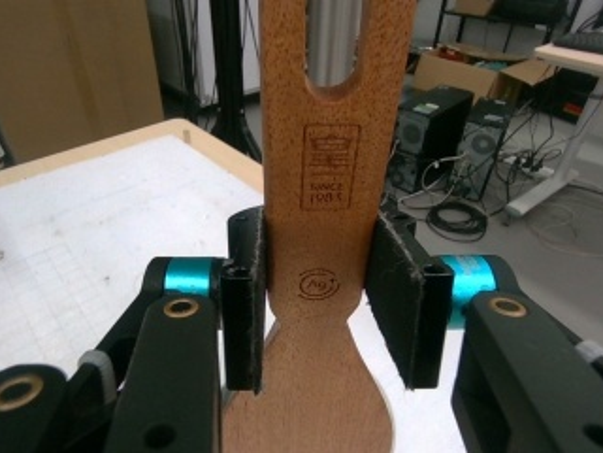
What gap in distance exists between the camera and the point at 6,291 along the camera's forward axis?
17.20 inches

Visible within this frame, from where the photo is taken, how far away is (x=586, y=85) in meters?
2.452

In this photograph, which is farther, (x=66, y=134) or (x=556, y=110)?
(x=556, y=110)

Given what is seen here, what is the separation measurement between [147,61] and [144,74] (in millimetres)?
65

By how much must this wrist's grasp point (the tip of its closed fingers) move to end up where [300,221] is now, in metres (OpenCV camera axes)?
(-0.002, -0.007, -0.023)

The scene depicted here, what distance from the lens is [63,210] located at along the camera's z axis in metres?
0.563

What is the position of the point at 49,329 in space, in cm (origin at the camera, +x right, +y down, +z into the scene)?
(-25.7, 10.5, 40.0)

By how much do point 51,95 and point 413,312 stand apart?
211.3cm

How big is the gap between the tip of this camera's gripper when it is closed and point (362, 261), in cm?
2.2

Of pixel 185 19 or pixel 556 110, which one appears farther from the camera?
pixel 556 110

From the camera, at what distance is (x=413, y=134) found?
171.1 cm

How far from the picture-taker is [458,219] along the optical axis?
5.533 feet

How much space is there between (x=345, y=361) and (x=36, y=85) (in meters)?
2.074

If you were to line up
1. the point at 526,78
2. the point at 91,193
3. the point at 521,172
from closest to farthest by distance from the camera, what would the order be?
the point at 91,193 < the point at 521,172 < the point at 526,78

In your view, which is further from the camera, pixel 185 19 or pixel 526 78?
pixel 526 78

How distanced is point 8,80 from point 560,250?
2.292 m

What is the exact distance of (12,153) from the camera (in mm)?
1783

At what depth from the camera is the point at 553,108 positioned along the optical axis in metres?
2.620

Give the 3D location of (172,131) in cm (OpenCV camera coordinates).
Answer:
(-25.9, -19.1, 80.5)

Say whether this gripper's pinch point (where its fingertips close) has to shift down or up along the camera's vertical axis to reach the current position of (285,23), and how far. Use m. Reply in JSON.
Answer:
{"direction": "up", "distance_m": 0.042}

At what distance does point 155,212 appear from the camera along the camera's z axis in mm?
568

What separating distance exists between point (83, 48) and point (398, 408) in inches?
77.40

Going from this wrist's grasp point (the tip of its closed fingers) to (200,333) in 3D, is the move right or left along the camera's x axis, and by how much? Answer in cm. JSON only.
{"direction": "left", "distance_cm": 1.6}

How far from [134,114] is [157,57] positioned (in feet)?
1.742

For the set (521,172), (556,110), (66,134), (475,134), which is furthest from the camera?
(556,110)

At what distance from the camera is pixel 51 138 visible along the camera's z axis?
184.4 cm

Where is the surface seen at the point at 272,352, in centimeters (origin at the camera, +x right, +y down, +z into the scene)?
(-0.8, 3.3, 10.6)
